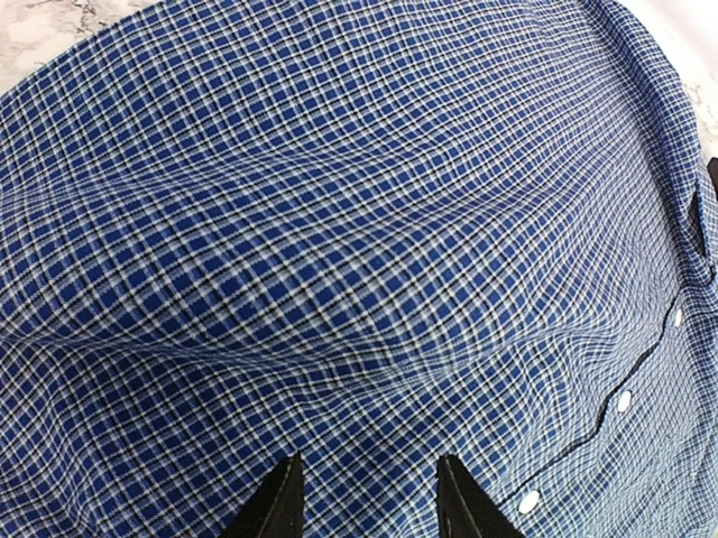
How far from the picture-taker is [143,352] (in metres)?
0.096

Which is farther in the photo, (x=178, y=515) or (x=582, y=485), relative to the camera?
(x=582, y=485)

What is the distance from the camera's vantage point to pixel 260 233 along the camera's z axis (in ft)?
0.314

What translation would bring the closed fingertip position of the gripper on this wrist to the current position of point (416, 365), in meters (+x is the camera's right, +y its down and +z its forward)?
(0.014, -0.027, 0.015)

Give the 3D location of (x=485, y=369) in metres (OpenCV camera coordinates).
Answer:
(0.043, 0.034, 0.129)

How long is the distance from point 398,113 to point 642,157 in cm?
19.3

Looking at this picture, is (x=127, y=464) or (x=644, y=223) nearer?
(x=127, y=464)

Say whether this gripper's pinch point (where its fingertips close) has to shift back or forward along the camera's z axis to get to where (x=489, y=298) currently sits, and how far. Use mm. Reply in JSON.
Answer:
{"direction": "forward", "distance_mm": 18}

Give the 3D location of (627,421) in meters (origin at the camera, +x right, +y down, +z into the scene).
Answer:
(0.152, 0.085, 0.173)

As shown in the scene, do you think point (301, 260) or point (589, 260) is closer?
point (301, 260)

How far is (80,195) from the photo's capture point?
8.7cm

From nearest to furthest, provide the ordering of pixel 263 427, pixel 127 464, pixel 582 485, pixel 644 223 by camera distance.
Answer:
pixel 127 464
pixel 263 427
pixel 582 485
pixel 644 223

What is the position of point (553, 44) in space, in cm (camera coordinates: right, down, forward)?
(11.4, -14.1, 18.1)

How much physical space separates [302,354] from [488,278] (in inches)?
2.37

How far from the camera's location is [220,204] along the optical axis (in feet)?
0.317

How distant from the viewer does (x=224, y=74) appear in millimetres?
110

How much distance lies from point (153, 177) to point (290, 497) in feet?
0.317

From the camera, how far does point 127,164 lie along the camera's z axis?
100 millimetres

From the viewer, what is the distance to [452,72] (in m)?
0.146

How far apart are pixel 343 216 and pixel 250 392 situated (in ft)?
0.192

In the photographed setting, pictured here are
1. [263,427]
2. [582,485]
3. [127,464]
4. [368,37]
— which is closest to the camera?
[127,464]

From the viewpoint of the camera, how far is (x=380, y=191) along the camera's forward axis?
0.390 ft

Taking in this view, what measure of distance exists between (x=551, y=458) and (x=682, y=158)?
21.9 cm

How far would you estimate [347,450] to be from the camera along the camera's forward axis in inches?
4.29

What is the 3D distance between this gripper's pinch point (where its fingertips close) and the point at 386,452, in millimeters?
20

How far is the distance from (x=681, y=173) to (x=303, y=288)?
266 mm

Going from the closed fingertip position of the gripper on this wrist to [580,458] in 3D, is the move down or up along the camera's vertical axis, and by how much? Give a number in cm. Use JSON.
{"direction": "down", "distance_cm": 3.9}
